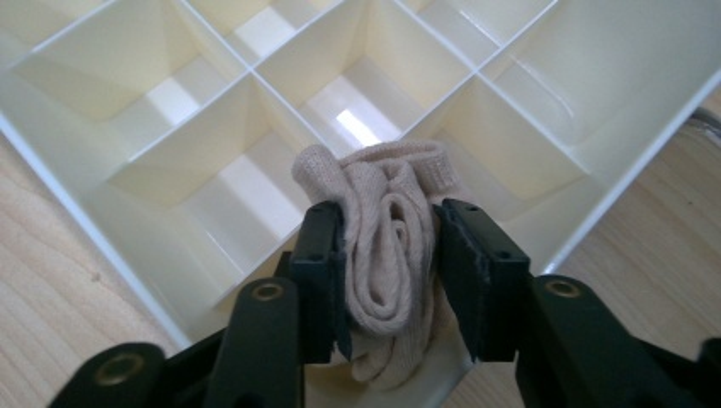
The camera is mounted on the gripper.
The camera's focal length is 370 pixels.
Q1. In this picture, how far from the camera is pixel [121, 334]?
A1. 158 millimetres

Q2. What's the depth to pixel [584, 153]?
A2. 171 millimetres

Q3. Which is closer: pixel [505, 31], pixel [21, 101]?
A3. pixel [21, 101]

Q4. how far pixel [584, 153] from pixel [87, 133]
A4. 223 millimetres

